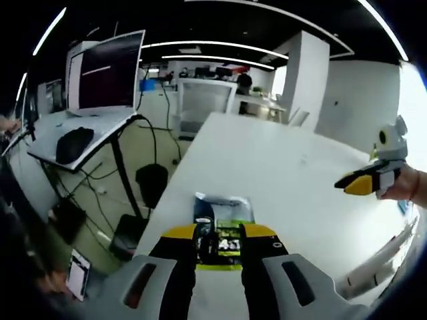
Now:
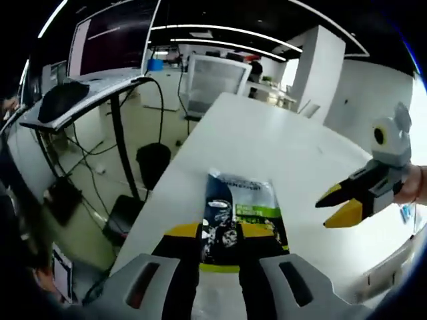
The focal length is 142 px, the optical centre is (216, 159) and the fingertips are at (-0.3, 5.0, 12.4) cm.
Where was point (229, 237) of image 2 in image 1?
[212, 245]
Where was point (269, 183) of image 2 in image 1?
[247, 199]
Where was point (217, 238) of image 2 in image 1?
[203, 246]
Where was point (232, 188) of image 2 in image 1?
[214, 206]
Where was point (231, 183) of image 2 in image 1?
[214, 202]
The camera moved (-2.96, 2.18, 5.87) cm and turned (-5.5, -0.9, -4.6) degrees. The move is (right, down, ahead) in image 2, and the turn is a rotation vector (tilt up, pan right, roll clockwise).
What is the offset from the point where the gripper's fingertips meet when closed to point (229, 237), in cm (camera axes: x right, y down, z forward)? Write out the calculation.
In image 1: (212, 245)
Lens distortion: too large to triangulate
Depth by eye ~ 14.9 cm
Right of the camera ~ 1.6 cm
Down from the camera ~ 9.2 cm
Offset = (right, down, depth) - fingertips = (1.6, 9.2, 14.9) - (-0.3, 5.0, 12.4) = (1.9, 4.2, 2.5) cm
Would the fingertips close on that exact spot? no
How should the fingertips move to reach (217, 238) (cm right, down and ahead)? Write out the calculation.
In image 1: (203, 246)
Lens distortion: too large to triangulate
Depth by eye ~ 14.7 cm
Right of the camera ~ 0.2 cm
Down from the camera ~ 9.2 cm
Offset = (right, down, depth) - fingertips = (0.2, 9.2, 14.7) - (-0.3, 5.0, 12.4) = (0.5, 4.2, 2.3) cm
Would the fingertips close on that exact spot? no
